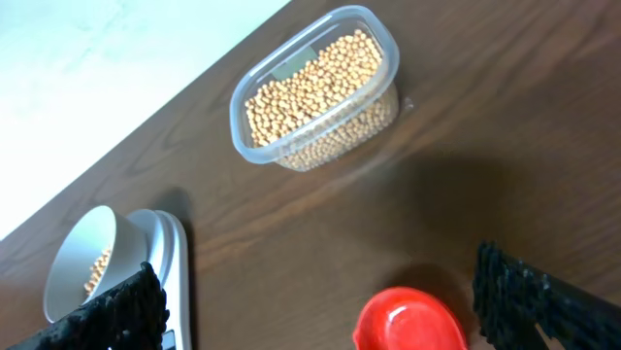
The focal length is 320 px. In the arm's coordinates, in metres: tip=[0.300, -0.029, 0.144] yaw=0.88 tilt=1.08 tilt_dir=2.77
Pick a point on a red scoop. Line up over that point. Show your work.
Red scoop: at (406, 321)
Spot straight below the gripper: (422, 332)
Offset right in the picture ≈ -0.009 m
Offset up in the picture ≈ 0.008 m
Picture right, in the arm's axes = (cos(yaw), sin(yaw)) = (cos(0.88), sin(0.88)) = (0.637, 0.771)
Picture up, in the arm's axes = (-sin(yaw), cos(yaw)) = (-0.771, 0.637)
Move = offset right × picture right + offset up × picture up = -0.009 × (0.637, 0.771) + 0.008 × (-0.771, 0.637) = (-0.012, -0.002) m
New position = tip + move = (0.300, -0.029) + (-0.012, -0.002) = (0.288, -0.031) m
Distance to move = √((-0.012)² + (-0.002)²) = 0.012 m
Lined up before moving (within 0.02 m)? 0.012 < 0.02, so yes
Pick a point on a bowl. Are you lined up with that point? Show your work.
Bowl: at (102, 231)
Spot straight below the gripper: (422, 332)
Offset right in the picture ≈ -0.340 m
Offset up in the picture ≈ 0.117 m
Picture right, in the arm's axes = (cos(yaw), sin(yaw)) = (cos(0.88), sin(0.88)) = (0.637, 0.771)
Picture up, in the arm's axes = (-sin(yaw), cos(yaw)) = (-0.771, 0.637)
Move = offset right × picture right + offset up × picture up = -0.340 × (0.637, 0.771) + 0.117 × (-0.771, 0.637) = (-0.307, -0.188) m
New position = tip + move = (0.300, -0.029) + (-0.307, -0.188) = (-0.007, -0.217) m
Distance to move = √((-0.307)² + (-0.188)²) = 0.360 m
Lined up (within 0.02 m)? 0.360 ≥ 0.02, so no
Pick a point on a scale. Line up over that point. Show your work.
Scale: at (158, 223)
Spot straight below the gripper: (422, 332)
Offset right in the picture ≈ -0.267 m
Offset up in the picture ≈ 0.122 m
Picture right, in the arm's axes = (cos(yaw), sin(yaw)) = (cos(0.88), sin(0.88)) = (0.637, 0.771)
Picture up, in the arm's axes = (-sin(yaw), cos(yaw)) = (-0.771, 0.637)
Move = offset right × picture right + offset up × picture up = -0.267 × (0.637, 0.771) + 0.122 × (-0.771, 0.637) = (-0.264, -0.128) m
New position = tip + move = (0.300, -0.029) + (-0.264, -0.128) = (0.036, -0.157) m
Distance to move = √((-0.264)² + (-0.128)²) = 0.293 m
Lined up before moving (within 0.02 m)? 0.293 ≥ 0.02, so no
